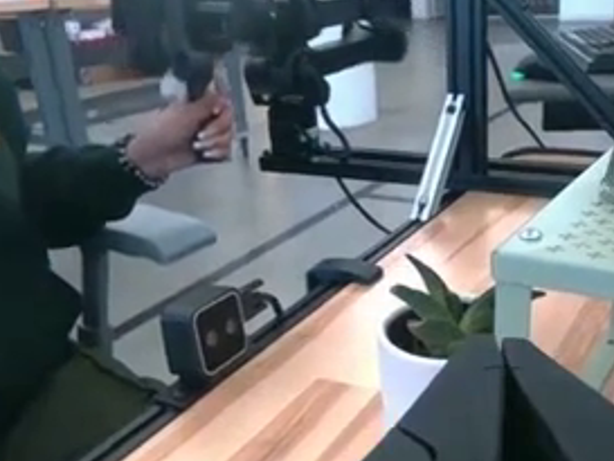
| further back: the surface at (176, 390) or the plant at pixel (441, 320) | surface at (176, 390) |
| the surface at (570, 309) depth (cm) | 51.1 |
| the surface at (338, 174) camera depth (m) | 0.905 |
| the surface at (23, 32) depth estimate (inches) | 98.3 |
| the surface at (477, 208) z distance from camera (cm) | 74.1 |
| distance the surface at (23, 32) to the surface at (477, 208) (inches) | 83.9 |
